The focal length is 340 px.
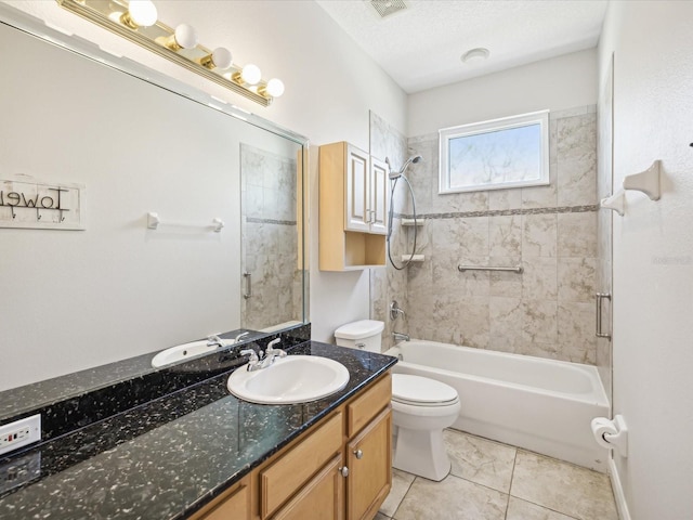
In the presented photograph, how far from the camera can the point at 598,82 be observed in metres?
2.55

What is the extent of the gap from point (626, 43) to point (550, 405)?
6.62 feet

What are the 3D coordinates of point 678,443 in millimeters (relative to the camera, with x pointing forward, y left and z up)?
(917, -904, -500)

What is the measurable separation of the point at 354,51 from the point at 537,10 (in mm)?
1222

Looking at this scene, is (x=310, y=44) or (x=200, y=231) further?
(x=310, y=44)

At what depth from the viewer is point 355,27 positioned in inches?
91.5

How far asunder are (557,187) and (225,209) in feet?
8.47

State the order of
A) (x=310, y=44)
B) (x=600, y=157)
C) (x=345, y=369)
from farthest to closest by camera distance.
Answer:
1. (x=600, y=157)
2. (x=310, y=44)
3. (x=345, y=369)

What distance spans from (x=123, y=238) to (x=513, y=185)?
9.34 feet

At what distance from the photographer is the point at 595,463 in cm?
203

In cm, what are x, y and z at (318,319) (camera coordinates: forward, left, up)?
(212, 17, -37)

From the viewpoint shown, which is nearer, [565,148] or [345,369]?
[345,369]

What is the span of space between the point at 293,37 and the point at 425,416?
2290mm

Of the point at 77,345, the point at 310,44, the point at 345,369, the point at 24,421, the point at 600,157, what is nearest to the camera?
the point at 24,421

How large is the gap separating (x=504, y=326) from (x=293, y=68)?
2.56 meters

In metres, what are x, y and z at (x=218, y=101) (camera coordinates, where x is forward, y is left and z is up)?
(1.45, 0.55, 0.69)

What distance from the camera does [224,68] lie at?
4.67 ft

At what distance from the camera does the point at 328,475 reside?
118cm

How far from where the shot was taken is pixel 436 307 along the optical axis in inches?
126

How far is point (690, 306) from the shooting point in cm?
85

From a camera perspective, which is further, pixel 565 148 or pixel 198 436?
pixel 565 148

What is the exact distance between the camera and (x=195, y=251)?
4.63 ft

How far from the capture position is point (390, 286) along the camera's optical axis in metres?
2.99
